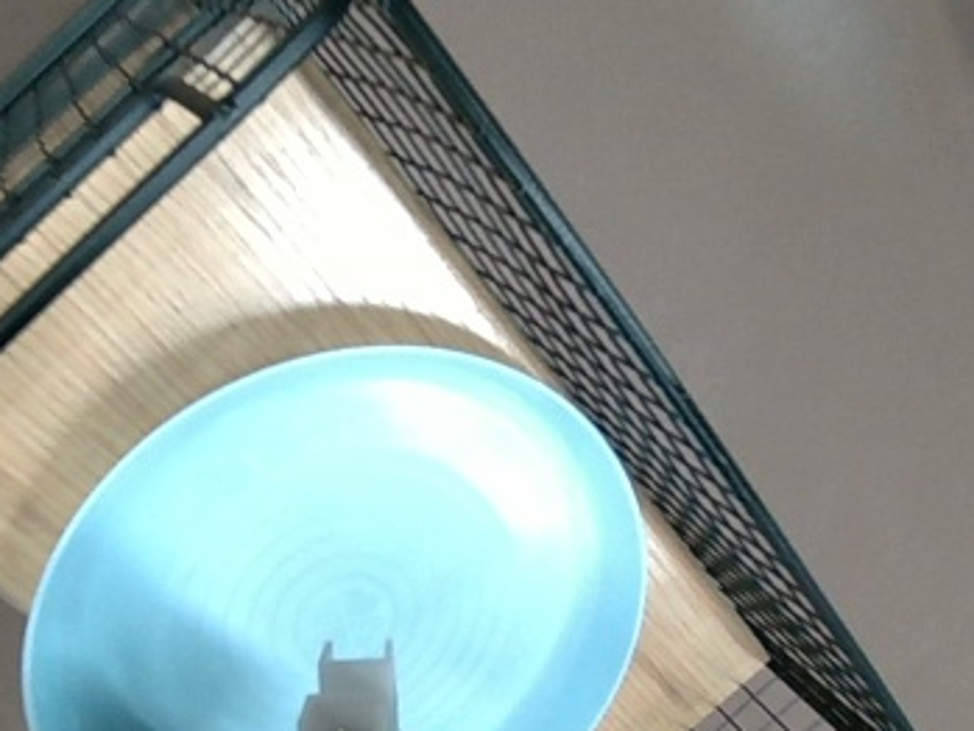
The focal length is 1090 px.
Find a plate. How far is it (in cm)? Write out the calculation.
Pixel: (358, 498)
Edges: (24, 657), (643, 537)
Size in the image = sqrt((643 - 24)^2 + (657 - 537)^2) = 631 px
True size: about 18.0 cm
Depth = focal length * true size / size in the image = 1090 * 18.0 / 631 = 31.1 cm
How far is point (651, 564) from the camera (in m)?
0.367
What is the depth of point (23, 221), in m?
0.210
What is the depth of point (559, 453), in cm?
31.5
